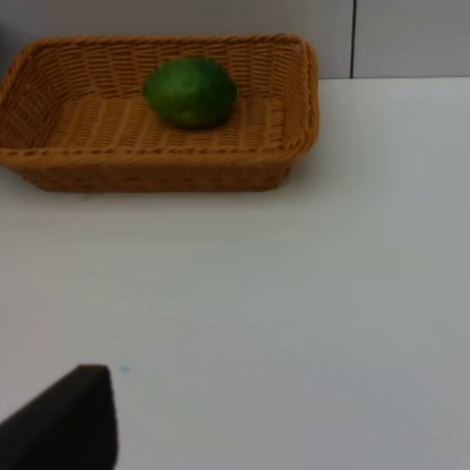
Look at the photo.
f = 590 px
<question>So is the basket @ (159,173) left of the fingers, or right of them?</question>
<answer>left</answer>
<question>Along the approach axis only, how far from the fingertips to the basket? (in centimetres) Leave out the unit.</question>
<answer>41.0</answer>
